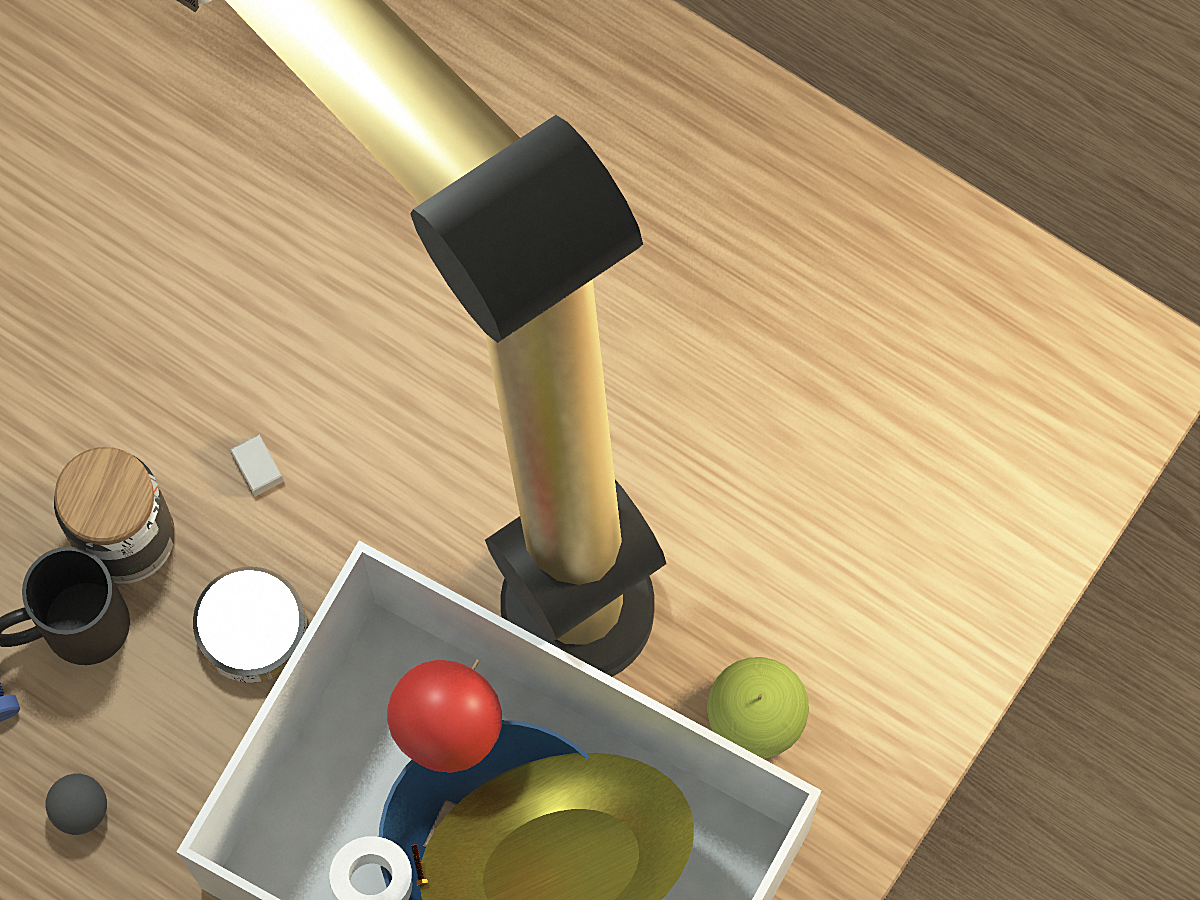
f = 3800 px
[request] For this image, determine the depth of the ball at x=76, y=804.
[reply] It's about 283 centimeters away.
[request] distance from the ball at x=76, y=804 to the can at x=249, y=624?
[reply] I get 19 centimeters.
[request] Tell me if the jar at x=115, y=512 is nearer to the camera than 700 centimeters. Answer yes or no.
[reply] yes
[request] I'm wondering how far the jar at x=115, y=512 is from the surface at x=622, y=612.
[reply] About 39 centimeters.
[request] Find the real distance, not the image one, between the surface at x=870, y=545 and the surface at x=271, y=715.
[reply] Roughly 50 centimeters.
[request] What's the 3D distance the surface at x=749, y=292 to the surface at x=179, y=181?
[reply] Straight line: 46 centimeters.
[request] What's the depth of the surface at x=880, y=239 in this frame?
[reply] 299 centimeters, roughly.
